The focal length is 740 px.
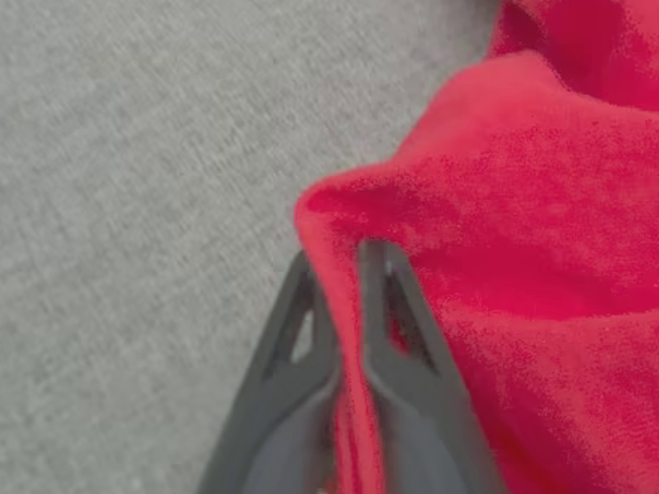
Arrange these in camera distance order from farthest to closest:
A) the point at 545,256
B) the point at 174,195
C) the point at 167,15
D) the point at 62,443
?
the point at 167,15
the point at 174,195
the point at 62,443
the point at 545,256

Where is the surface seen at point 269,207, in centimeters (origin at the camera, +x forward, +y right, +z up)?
(14.8, -1.2, 0.8)

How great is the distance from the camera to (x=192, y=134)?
16.2cm

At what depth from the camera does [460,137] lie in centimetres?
11.1

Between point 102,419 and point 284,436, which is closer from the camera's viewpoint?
point 284,436

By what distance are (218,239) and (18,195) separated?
1.94 inches

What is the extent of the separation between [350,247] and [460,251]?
18mm

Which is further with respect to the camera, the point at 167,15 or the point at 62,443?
the point at 167,15

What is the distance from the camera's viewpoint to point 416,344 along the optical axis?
8.9cm

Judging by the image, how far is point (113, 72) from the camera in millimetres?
178

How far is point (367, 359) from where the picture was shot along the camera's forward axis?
83mm

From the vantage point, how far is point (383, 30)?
0.17m

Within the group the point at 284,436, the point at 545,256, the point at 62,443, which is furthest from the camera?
the point at 62,443

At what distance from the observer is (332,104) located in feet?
0.52

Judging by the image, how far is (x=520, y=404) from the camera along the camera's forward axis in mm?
101

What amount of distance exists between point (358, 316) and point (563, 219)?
0.127ft

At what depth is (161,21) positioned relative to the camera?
0.18 metres

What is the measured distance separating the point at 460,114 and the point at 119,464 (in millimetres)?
82

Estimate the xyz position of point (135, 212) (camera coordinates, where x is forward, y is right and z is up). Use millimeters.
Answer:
(154, -40, 7)

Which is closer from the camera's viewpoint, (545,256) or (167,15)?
(545,256)

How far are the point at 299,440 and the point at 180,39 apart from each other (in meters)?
0.13

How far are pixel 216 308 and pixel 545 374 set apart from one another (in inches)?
2.53

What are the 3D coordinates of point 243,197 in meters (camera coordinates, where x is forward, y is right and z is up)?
(0.151, -0.018, 0.010)
